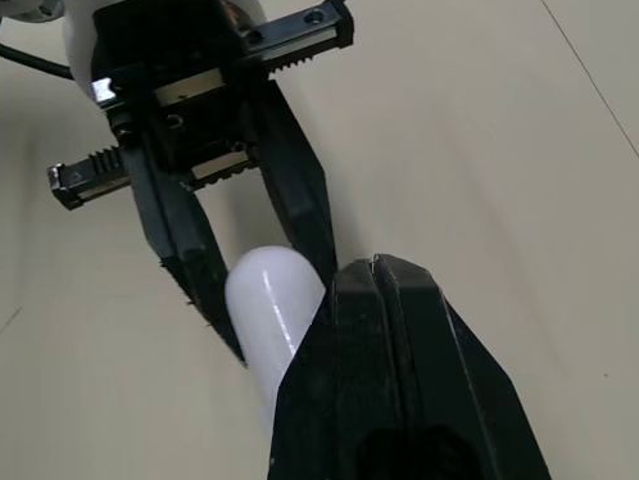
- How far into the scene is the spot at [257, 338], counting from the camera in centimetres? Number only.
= 9.9
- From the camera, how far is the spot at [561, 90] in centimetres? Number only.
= 29.9
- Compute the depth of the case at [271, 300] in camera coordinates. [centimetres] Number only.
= 10.1
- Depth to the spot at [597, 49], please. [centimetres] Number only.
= 31.4
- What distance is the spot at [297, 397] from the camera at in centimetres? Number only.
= 6.3
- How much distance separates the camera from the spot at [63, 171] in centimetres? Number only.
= 15.0
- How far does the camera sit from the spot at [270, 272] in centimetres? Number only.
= 10.7
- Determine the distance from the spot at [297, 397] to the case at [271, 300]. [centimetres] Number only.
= 3.9
